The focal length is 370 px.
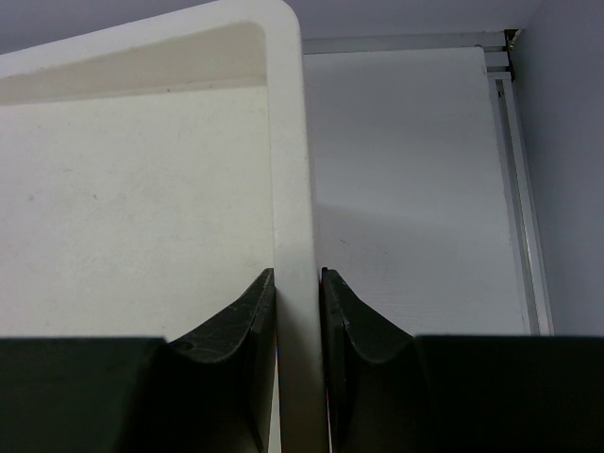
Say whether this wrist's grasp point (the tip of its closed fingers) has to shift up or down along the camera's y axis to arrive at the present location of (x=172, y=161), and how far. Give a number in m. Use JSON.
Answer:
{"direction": "up", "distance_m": 0.050}

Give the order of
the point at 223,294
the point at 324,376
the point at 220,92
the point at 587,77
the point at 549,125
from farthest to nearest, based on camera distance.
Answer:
1. the point at 549,125
2. the point at 587,77
3. the point at 220,92
4. the point at 223,294
5. the point at 324,376

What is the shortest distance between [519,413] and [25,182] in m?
0.214

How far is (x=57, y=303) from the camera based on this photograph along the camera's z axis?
0.163 meters

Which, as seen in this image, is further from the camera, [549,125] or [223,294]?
[549,125]

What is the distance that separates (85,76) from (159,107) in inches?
1.45

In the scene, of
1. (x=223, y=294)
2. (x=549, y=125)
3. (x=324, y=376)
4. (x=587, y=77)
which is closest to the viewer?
(x=324, y=376)

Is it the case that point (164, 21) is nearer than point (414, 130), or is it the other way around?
point (164, 21)

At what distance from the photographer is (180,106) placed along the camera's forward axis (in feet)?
0.579

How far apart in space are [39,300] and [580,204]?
0.455 metres

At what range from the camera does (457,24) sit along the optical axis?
1.489 feet

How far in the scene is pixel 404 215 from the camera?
406mm

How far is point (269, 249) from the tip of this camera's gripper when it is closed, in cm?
1.8

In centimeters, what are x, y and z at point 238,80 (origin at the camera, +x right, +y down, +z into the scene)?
(-2.8, -6.8, 17.4)

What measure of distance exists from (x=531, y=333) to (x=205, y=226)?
384mm

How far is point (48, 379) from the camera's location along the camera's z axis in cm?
3.2

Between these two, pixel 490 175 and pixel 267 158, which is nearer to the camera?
pixel 267 158

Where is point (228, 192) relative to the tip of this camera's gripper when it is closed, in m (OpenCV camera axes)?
(-0.031, -0.035, 0.015)

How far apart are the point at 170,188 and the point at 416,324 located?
0.981 ft

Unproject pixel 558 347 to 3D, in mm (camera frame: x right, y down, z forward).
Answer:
(23, 11, 33)

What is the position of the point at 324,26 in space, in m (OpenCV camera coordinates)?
(0.031, -0.243, 0.453)

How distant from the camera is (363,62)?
455 mm

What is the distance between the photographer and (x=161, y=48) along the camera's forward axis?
0.159 meters

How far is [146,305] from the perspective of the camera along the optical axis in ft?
0.517

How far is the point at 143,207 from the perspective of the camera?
6.59 inches

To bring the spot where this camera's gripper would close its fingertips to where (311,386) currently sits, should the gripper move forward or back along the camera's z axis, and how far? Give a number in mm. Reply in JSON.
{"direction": "back", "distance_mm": 39}

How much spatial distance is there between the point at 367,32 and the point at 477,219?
10.42 inches
